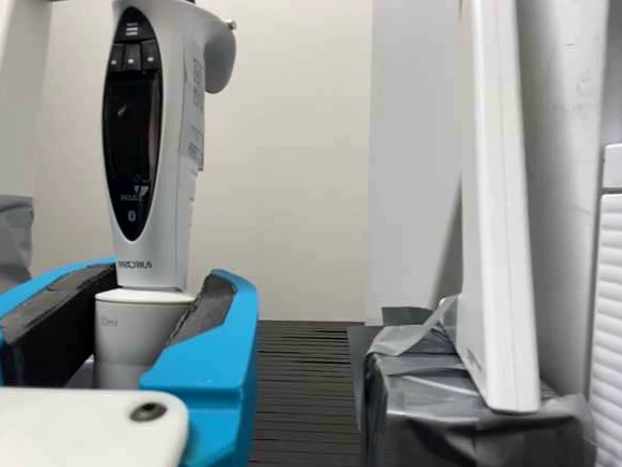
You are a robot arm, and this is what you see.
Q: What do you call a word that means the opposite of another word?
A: An antonym
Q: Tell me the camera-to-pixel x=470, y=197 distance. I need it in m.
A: 0.227
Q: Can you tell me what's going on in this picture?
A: A robot gripper with blue, dark-padded jaws is holding a handheld device upright in front of a pale wall, with a white panel standing on a tape-covered base to the right.
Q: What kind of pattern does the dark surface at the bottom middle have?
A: Thin parallel horizontal lines
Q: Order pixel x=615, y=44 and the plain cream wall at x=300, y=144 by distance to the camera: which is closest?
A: pixel x=615, y=44
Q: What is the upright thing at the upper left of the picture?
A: It's an electronic pipette.
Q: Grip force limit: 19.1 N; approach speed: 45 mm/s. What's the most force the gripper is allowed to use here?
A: 19.1 N
